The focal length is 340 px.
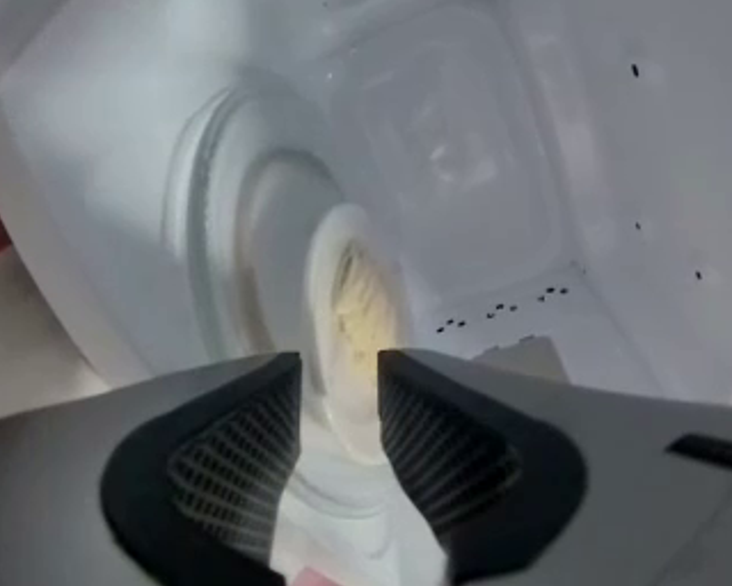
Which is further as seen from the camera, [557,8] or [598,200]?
[598,200]

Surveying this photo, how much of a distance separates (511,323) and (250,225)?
271mm

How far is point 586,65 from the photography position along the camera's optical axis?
6.54 inches

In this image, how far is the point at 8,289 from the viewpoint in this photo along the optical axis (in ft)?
0.247

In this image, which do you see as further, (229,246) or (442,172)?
(442,172)

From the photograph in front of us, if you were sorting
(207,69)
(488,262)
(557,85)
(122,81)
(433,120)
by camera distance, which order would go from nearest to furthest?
(122,81) < (207,69) < (557,85) < (433,120) < (488,262)

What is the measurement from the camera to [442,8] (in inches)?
8.54

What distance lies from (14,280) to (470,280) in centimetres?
35.0

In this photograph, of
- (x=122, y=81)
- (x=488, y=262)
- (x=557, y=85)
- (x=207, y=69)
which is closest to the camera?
(x=122, y=81)

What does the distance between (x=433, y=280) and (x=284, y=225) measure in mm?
232

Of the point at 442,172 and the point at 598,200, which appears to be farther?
the point at 442,172

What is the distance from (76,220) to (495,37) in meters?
0.309

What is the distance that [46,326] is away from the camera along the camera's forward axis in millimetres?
87

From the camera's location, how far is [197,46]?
10.0 centimetres

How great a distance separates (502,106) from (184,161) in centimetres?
26.7

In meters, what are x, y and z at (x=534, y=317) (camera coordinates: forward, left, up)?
(0.315, -0.153, -0.027)

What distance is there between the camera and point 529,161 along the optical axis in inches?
11.14

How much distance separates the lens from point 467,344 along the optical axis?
1.083 feet

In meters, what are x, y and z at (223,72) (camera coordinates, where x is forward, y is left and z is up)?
(0.123, 0.063, 0.096)

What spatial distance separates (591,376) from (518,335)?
0.254ft

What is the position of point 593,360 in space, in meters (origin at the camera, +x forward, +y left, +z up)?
(0.251, -0.170, -0.058)

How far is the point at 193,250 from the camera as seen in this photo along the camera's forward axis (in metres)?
0.097

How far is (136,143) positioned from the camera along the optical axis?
8.2 cm
